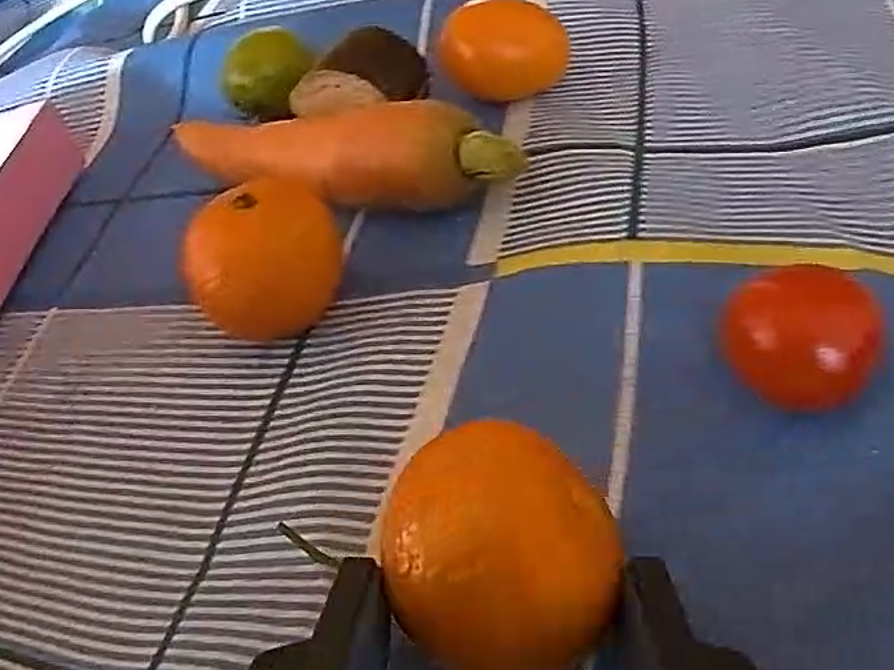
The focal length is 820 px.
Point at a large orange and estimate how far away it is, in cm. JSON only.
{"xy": [498, 546], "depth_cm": 10.9}
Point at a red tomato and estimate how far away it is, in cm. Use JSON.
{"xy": [801, 336], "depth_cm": 14.1}
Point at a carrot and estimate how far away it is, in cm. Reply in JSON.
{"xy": [417, 155], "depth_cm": 20.1}
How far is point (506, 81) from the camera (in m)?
0.237
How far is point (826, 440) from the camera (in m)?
0.145
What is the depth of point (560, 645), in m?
0.109
